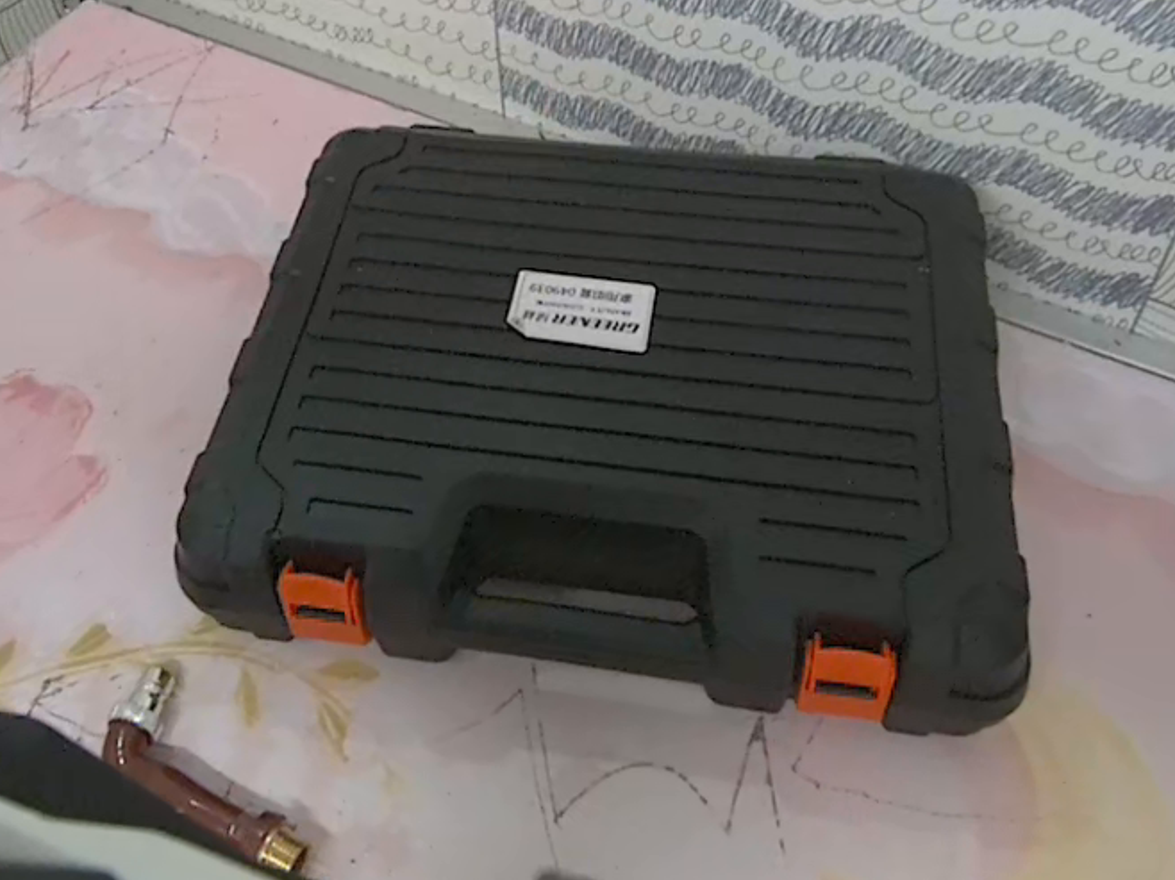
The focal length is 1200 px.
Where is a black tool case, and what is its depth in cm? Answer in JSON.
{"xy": [691, 481], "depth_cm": 52.9}
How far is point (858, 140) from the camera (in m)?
0.692
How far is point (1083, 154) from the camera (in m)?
0.626
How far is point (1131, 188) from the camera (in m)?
0.624
